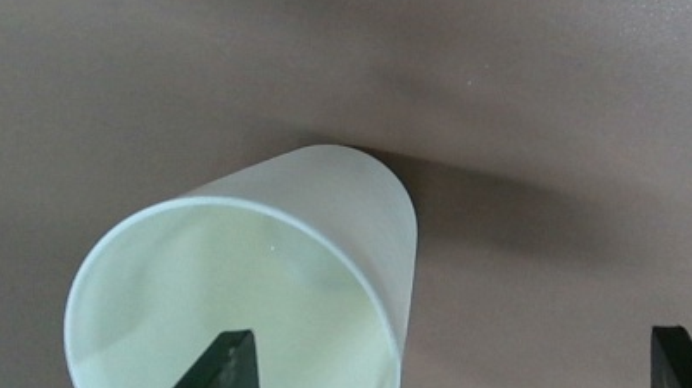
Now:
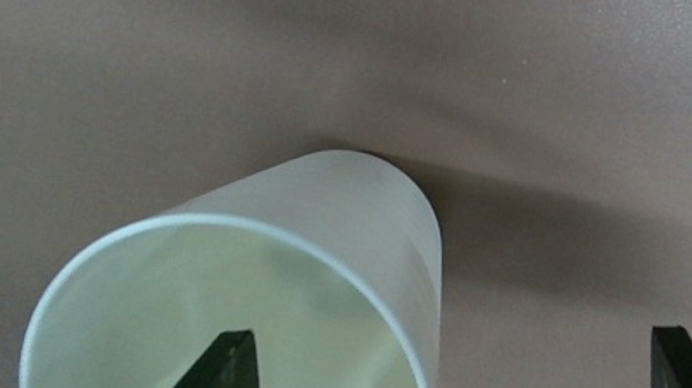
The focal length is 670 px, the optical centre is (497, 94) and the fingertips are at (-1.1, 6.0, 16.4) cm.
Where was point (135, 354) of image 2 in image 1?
[157, 321]
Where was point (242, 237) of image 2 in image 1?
[249, 217]
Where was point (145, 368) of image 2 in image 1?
[166, 334]
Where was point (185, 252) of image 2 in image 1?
[200, 230]
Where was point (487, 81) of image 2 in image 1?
[470, 67]
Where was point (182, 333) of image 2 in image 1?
[196, 303]
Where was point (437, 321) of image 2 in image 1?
[409, 297]
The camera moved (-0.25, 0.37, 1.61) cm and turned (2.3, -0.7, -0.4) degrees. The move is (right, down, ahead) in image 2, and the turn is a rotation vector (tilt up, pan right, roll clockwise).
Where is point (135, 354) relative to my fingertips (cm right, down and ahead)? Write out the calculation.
Same point in image 1: (157, 321)
Lens distortion: small
Without the rotation = (157, 321) rotated by (-2.3, 0.7, 0.4) degrees = (161, 348)
Parallax in x = 161 - 135 = 26 px
Pixels from centre = 161 - 497 = -336 px
Depth = (focal length × move right - pixels from centre × move ahead) / parallax = (670 × (-0.25) - (-336) × 1.61) / 26 = (-167.5 - (-540.96)) / 26 = 373.46 / 26 = 14.4 cm
Right of the camera = (x - centre x) × depth / focal length = (135 - 497) × 14.4 / 670 = -7.8 cm
Down from the camera = (y - centre y) × depth / focal length = (354 - 94) × 14.4 / 670 = 5.6 cm
Offset = (right, down, depth) - fingertips = (-7.8, 5.6, 14.4) - (-1.1, 6.0, 16.4) = (-6.7, -0.4, -2.0) cm
Would closing now pinch that exact spot? no
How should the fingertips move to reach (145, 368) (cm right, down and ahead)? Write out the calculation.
Same point in image 1: (166, 334)
Lens distortion: small
Without the rotation = (166, 334) rotated by (-2.3, 0.7, 0.4) degrees = (169, 361)
Parallax in x = 169 - 145 = 24 px
Pixels from centre = 169 - 497 = -328 px
Depth = (focal length × move right - pixels from centre × move ahead) / parallax = (670 × (-0.25) - (-328) × 1.61) / 24 = (-167.5 - (-528.08)) / 24 = 360.58 / 24 = 15.0 cm
Right of the camera = (x - centre x) × depth / focal length = (145 - 497) × 15.0 / 670 = -7.9 cm
Down from the camera = (y - centre y) × depth / focal length = (368 - 94) × 15.0 / 670 = 6.1 cm
Offset = (right, down, depth) - fingertips = (-7.9, 6.1, 15.0) - (-1.1, 6.0, 16.4) = (-6.8, 0.1, -1.4) cm
Would closing now pinch that exact spot? no
